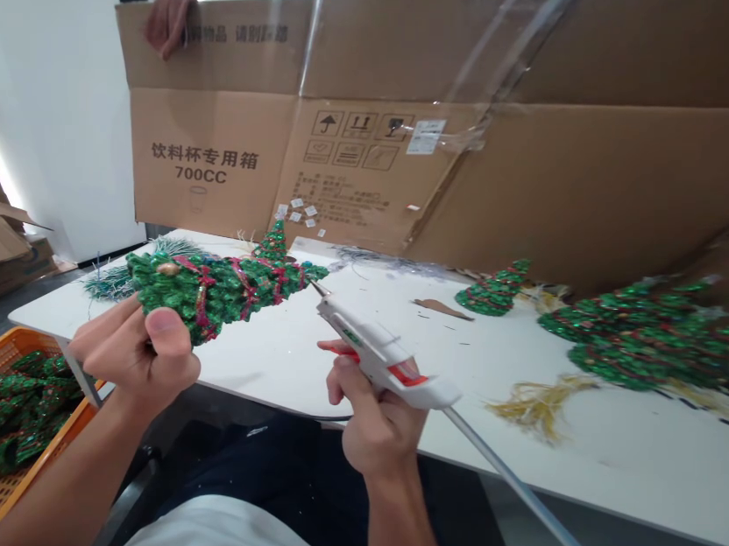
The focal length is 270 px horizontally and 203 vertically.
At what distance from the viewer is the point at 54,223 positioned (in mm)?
1062

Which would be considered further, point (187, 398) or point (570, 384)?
point (187, 398)

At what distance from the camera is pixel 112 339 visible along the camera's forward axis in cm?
11.7

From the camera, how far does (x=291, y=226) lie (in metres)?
0.801

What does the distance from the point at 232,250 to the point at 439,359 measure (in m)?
0.569

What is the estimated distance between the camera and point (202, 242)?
2.230 ft

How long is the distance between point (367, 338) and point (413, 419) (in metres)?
0.083

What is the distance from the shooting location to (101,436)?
0.150 m

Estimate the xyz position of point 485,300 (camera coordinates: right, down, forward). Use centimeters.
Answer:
(23.8, 7.9, 78.3)

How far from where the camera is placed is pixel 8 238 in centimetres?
61.1

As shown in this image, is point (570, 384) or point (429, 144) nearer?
point (570, 384)

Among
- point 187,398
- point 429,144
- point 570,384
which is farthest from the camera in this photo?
point 187,398

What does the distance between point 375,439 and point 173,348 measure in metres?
0.166

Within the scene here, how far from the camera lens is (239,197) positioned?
74.2 cm

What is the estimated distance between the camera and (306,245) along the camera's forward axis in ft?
2.978

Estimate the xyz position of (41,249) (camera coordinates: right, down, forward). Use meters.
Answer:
(-1.781, -0.184, 0.992)

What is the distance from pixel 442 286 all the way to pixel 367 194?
37.6 centimetres

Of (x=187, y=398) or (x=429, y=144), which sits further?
(x=187, y=398)

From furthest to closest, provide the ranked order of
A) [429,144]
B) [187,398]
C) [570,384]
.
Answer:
1. [187,398]
2. [429,144]
3. [570,384]

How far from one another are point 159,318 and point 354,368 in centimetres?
16.5

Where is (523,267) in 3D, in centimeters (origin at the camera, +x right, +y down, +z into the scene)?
(29.0, -1.6, 75.6)

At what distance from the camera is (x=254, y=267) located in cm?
19.7

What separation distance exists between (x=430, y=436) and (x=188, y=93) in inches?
40.78
